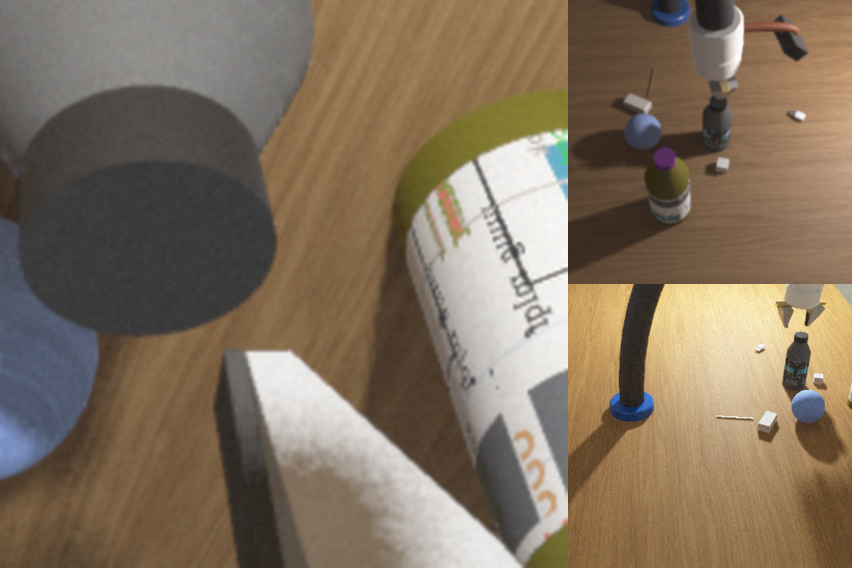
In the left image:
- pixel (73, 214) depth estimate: 12.9 centimetres
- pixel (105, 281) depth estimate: 13.8 centimetres
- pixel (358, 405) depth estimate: 38.5 centimetres
